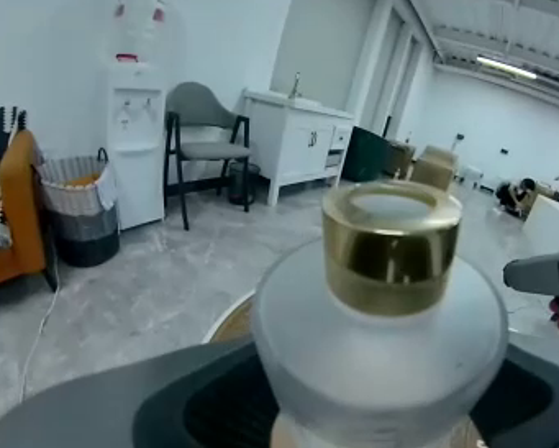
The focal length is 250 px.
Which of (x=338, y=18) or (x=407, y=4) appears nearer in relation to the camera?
(x=338, y=18)

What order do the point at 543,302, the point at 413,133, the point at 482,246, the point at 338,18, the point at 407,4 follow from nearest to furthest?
the point at 543,302
the point at 482,246
the point at 338,18
the point at 407,4
the point at 413,133

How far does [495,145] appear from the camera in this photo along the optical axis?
11.909 feet

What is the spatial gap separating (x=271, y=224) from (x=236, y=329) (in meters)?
1.297

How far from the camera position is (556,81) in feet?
7.122

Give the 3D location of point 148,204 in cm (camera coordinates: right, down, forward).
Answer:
(-74.6, -10.2, 143.9)

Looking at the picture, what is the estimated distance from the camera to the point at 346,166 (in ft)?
9.404

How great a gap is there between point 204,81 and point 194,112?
0.232m

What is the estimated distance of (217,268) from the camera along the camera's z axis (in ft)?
4.120

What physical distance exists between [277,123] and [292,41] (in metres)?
1.063

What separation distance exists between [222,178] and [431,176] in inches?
112.07

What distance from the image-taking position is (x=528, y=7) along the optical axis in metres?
1.192

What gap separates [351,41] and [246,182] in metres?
2.374

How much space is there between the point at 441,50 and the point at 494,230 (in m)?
4.290

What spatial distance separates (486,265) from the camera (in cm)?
145.6

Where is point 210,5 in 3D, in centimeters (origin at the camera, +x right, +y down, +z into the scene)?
(-54.7, -133.3, 131.8)

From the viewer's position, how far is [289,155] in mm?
1834

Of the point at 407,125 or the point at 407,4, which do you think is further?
the point at 407,125

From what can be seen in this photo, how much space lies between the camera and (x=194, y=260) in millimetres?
1290

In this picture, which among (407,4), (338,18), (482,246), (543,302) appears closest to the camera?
(543,302)

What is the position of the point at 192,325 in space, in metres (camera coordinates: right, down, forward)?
(-0.340, 0.375, 0.947)

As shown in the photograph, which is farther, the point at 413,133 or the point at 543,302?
the point at 413,133

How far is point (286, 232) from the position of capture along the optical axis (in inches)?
64.73
